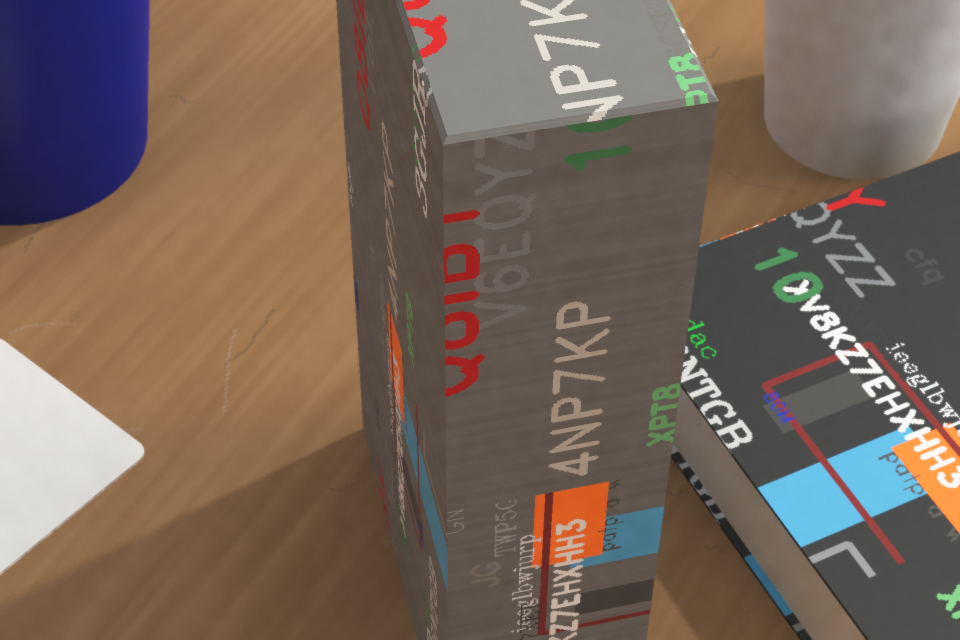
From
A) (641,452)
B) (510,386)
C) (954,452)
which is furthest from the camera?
(954,452)

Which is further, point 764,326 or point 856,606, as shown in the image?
point 764,326

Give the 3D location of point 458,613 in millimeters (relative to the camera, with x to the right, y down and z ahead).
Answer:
(-4, 52, 336)

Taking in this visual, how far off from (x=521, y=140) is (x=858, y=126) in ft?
0.79

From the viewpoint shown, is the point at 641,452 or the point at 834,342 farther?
the point at 834,342

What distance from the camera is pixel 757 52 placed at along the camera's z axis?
0.53m

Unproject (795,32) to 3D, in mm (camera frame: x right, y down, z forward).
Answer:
(77, -70, 463)

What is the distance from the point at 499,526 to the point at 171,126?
0.722ft

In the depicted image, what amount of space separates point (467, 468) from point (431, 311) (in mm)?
30

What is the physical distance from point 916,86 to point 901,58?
1.2cm

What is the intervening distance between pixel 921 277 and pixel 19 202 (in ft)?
0.72

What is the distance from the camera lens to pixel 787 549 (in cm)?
39.4

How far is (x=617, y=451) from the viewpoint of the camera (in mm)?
311

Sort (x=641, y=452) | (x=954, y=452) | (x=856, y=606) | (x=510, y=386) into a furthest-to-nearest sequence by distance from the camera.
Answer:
(x=954, y=452)
(x=856, y=606)
(x=641, y=452)
(x=510, y=386)

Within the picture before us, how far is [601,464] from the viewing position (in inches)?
12.33

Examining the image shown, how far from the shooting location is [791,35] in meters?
0.47

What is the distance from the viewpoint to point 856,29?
449 millimetres

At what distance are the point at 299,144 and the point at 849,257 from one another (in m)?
0.15

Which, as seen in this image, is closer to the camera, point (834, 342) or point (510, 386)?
point (510, 386)

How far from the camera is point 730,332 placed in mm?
421

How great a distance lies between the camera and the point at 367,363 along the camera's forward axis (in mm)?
400

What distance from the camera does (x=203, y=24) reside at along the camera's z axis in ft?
1.74

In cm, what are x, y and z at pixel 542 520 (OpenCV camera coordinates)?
(1.1, 3.4, 32.1)
